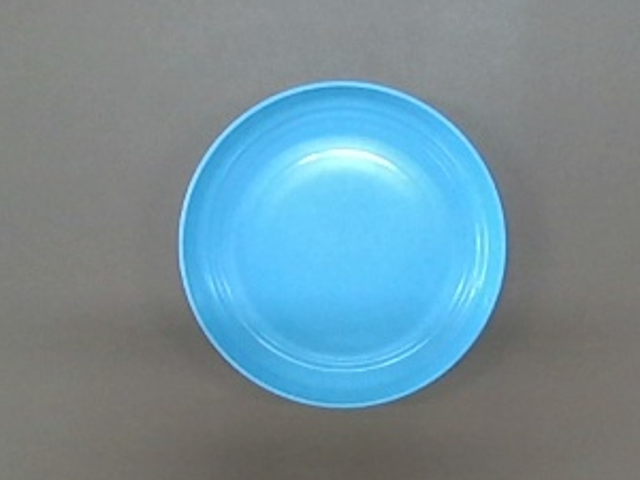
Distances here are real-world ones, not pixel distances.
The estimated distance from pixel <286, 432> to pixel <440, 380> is 11 cm.
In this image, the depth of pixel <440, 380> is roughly 53 cm.
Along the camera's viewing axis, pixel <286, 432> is 54 cm out.
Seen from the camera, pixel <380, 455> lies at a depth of 54 cm.
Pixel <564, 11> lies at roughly 51 cm from the camera.
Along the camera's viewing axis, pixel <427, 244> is 52 cm out.
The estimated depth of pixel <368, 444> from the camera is 54 cm.
